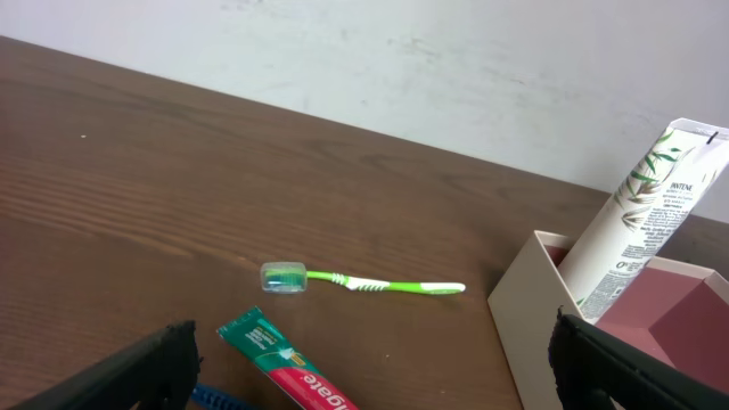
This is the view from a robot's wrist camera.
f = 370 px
What's farther from the viewpoint: the spot at pixel (400, 369) or the spot at pixel (320, 378)? Answer: spot at pixel (400, 369)
Can you estimate how far the spot at pixel (300, 380) is from the spot at pixel (246, 334), in cm? No need to be exact. Number only. Answer: 5
Depth reading at the spot at pixel (29, 290), in cm? No need to be exact. Number only. Answer: 25
Work out how far the spot at pixel (400, 369) is from the spot at pixel (204, 371). [cm] No need to be exact. Number only. Answer: 14
